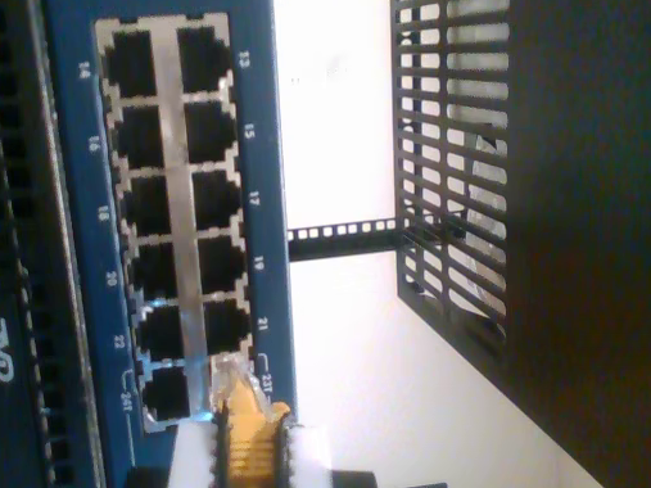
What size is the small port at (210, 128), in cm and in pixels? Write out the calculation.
Real size ≈ 1.2 cm
Endpoints: (208, 103), (213, 161)
Size in pixels = √((213 - 208)² + (161 - 103)²) = 58 px
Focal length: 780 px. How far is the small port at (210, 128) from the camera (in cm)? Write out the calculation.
Distance from the camera = focal length × real size / size in pixels = 780 × 1.2 / 58 = 16.1 cm
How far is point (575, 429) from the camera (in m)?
0.356
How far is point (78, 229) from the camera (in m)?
0.159
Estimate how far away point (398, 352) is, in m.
2.814
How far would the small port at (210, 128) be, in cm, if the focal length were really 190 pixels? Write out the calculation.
Distance from the camera = focal length × real size / size in pixels = 190 × 1.2 / 58 = 3.9 cm
